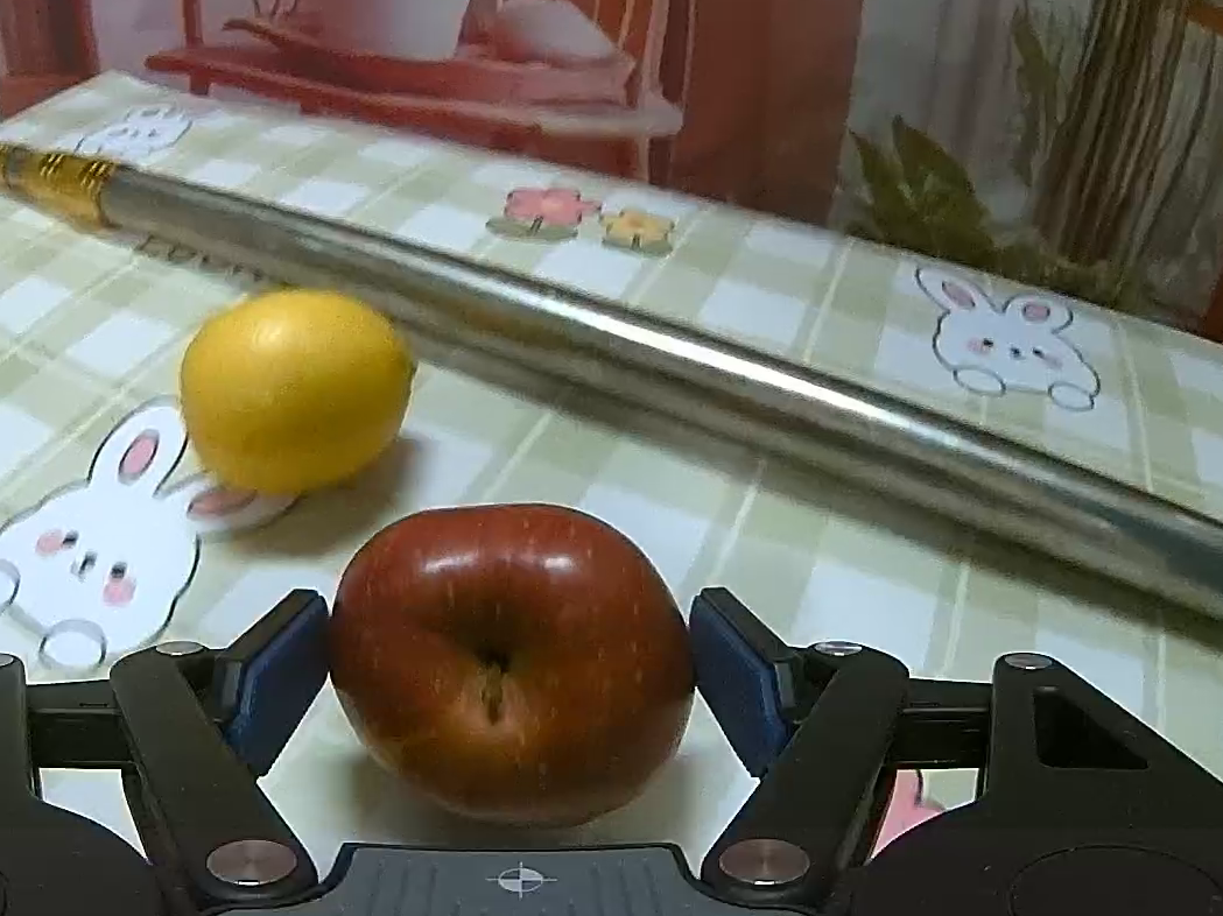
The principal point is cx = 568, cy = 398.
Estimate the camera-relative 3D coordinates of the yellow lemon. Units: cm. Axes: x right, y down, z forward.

(-5.4, -0.4, 21.1)

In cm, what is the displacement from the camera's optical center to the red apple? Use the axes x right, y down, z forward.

(-0.1, 3.5, 12.7)

